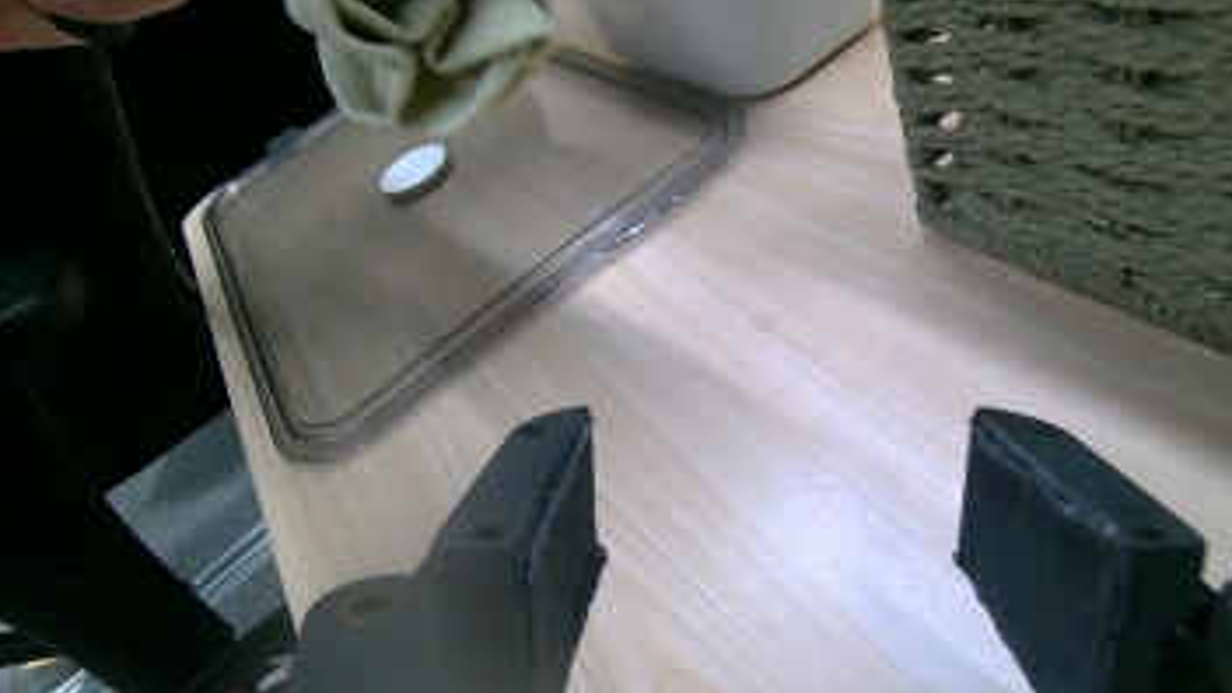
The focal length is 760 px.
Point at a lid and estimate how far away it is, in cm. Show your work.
Position in the image: (376, 281)
Edge pixels: (246, 348), (621, 66)
Size in the image = √((621 − 246)² + (348 − 66)²) = 469 px
Real size ≈ 20.2 cm
Depth = focal length × real size / size in the image = 760 × 20.2 / 469 = 32.7 cm
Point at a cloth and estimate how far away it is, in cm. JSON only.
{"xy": [428, 57], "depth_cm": 16.9}
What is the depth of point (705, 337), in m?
0.218
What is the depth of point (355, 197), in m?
0.372
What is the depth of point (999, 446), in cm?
9.1
